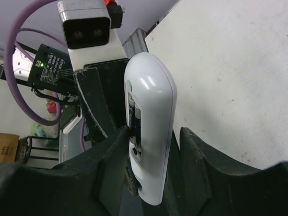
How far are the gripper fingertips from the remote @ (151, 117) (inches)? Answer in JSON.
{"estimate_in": 1.4}
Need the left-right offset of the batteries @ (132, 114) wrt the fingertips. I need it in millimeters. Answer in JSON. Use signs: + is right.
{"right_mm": -14}
